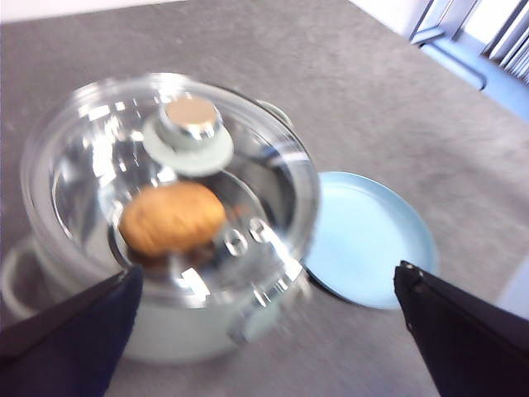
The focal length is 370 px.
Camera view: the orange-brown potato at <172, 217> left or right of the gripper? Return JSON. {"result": "left"}
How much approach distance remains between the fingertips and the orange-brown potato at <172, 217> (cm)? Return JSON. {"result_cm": 19.1}
